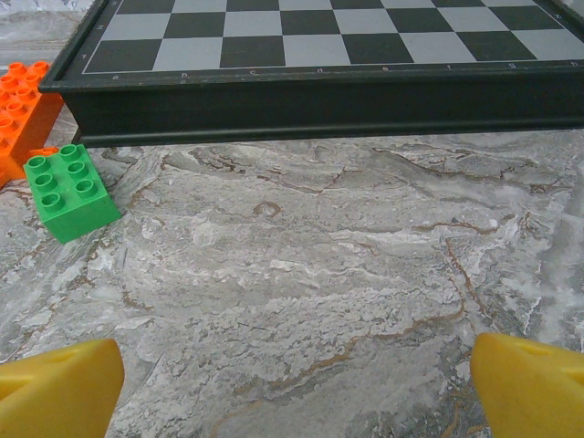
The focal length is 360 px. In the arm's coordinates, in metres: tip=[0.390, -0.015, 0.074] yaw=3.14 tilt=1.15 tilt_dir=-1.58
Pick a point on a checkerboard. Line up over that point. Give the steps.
Checkerboard: at (319, 55)
Spot straight below the gripper: (295, 407)
Gap right in the image ≈ 0.019 m
Gap up in the image ≈ 0.189 m
Image right, in the arm's axes = (cos(yaw), sin(yaw)) = (cos(3.14), sin(3.14)) = (-1.000, 0.002)
Image up, in the arm's axes = (-sin(yaw), cos(yaw)) = (-0.002, -1.000)
Move = gap right × image right + gap up × image up = 0.019 × (-1.000, 0.002) + 0.189 × (-0.002, -1.000) = (-0.019, -0.189) m
New position = tip + move = (0.390, -0.015) + (-0.019, -0.189) = (0.371, -0.204) m
Length of the move = √((-0.019)² + (-0.189)²) = 0.190 m
Lined up before the move (within 0.02 m)? 0.190 ≥ 0.02, so no
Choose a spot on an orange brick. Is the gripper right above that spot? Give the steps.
Orange brick: at (23, 109)
Spot straight below the gripper: (295, 407)
Gap right in the image ≈ -0.164 m
Gap up in the image ≈ 0.160 m
Image right, in the arm's axes = (cos(yaw), sin(yaw)) = (cos(3.14), sin(3.14)) = (-1.000, 0.002)
Image up, in the arm's axes = (-sin(yaw), cos(yaw)) = (-0.002, -1.000)
Move = gap right × image right + gap up × image up = -0.164 × (-1.000, 0.002) + 0.160 × (-0.002, -1.000) = (0.164, -0.160) m
New position = tip + move = (0.390, -0.015) + (0.164, -0.160) = (0.554, -0.175) m
Length of the move = √(0.164² + (-0.160)²) = 0.229 m
Lined up (within 0.02 m)? 0.229 ≥ 0.02, so no
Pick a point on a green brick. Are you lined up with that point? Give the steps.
Green brick: at (68, 191)
Spot straight below the gripper: (295, 407)
Gap right in the image ≈ -0.113 m
Gap up in the image ≈ 0.095 m
Image right, in the arm's axes = (cos(yaw), sin(yaw)) = (cos(3.14), sin(3.14)) = (-1.000, 0.002)
Image up, in the arm's axes = (-sin(yaw), cos(yaw)) = (-0.002, -1.000)
Move = gap right × image right + gap up × image up = -0.113 × (-1.000, 0.002) + 0.095 × (-0.002, -1.000) = (0.113, -0.095) m
New position = tip + move = (0.390, -0.015) + (0.113, -0.095) = (0.503, -0.110) m
Length of the move = √(0.113² + (-0.095)²) = 0.148 m
Lined up (within 0.02 m)? 0.148 ≥ 0.02, so no
